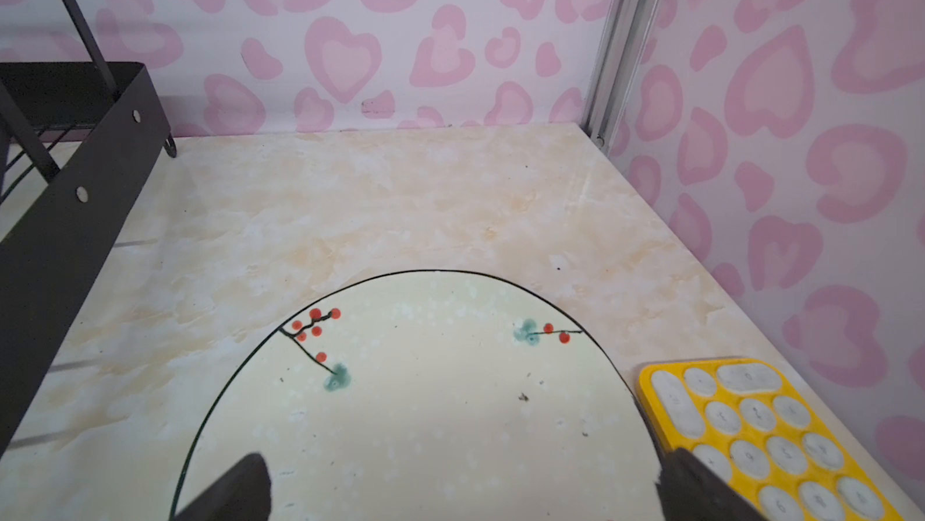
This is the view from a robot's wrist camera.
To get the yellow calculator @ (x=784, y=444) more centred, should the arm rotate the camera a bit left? no
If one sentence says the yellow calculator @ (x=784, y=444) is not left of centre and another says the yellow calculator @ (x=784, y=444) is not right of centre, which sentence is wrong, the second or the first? the second
